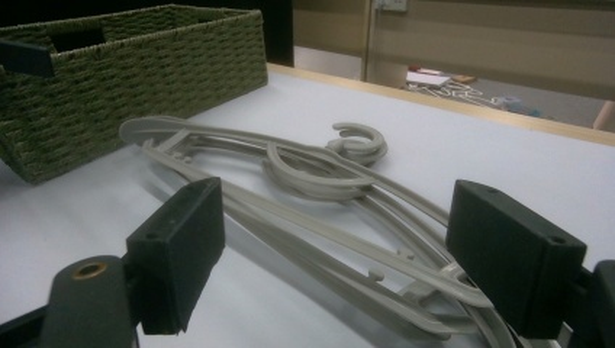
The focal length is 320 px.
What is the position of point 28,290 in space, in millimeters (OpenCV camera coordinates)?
(-207, 87, 233)

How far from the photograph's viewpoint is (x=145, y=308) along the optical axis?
67 mm

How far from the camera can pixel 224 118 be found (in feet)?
1.520

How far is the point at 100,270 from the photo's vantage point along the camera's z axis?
0.202 feet

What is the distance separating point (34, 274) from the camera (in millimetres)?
244

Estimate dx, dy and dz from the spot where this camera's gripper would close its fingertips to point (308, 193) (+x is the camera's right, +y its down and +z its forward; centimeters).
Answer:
(-0.8, 1.2, 17.9)

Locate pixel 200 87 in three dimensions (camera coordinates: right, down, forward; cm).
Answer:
(-15.8, -12.8, 46.8)

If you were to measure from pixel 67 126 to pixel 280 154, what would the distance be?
9.60 inches

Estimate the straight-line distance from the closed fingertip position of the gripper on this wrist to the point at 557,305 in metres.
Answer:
0.067

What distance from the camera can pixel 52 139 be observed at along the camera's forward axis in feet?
1.123

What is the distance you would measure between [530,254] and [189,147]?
1.181 ft

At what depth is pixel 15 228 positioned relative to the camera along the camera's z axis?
0.288 meters

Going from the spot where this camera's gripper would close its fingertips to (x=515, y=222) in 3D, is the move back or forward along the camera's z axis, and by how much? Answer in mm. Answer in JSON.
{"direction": "back", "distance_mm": 38}

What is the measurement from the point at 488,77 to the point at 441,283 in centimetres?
166.9

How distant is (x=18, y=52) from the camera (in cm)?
25.5

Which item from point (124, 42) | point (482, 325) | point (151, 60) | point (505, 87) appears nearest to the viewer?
point (482, 325)

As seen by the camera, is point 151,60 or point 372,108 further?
point 372,108

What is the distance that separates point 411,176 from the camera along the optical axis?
32.8 cm

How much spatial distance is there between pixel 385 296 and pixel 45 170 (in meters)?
0.376

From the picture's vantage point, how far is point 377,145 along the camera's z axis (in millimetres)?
337

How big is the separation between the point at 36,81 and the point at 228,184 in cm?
23.4

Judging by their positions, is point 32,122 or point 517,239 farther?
point 32,122

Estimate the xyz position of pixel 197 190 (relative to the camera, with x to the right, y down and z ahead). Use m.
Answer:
(-0.030, 0.005, 0.086)

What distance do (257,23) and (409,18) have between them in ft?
4.507

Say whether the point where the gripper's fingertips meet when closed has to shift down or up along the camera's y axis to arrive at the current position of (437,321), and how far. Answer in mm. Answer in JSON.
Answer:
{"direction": "down", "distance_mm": 80}

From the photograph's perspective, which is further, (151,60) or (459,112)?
(459,112)

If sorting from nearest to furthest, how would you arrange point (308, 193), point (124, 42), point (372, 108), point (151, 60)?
point (308, 193)
point (124, 42)
point (151, 60)
point (372, 108)
